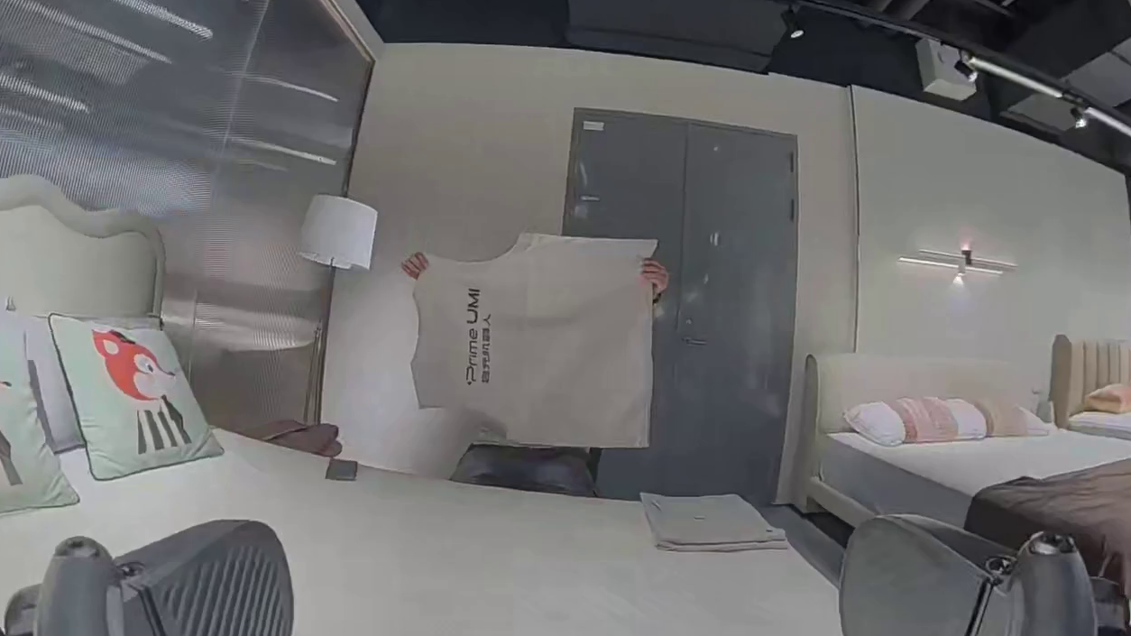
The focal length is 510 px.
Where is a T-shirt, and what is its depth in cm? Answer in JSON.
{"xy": [537, 333], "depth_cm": 138.7}
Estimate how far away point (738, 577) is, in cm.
81.7
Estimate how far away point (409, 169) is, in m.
3.053
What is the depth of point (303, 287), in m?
2.573
